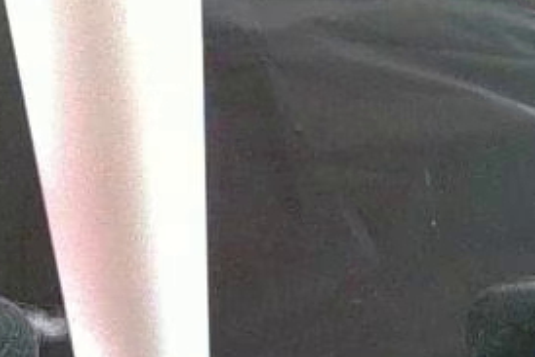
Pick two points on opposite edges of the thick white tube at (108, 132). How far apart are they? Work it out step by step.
Real span ≈ 3.1 cm
Edges: (34, 134), (202, 131)
Span in the image = √((202 - 34)² + (134 - 131)²) = 168 px
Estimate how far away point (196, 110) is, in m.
0.148
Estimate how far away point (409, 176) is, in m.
0.290
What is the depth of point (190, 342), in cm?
16.4
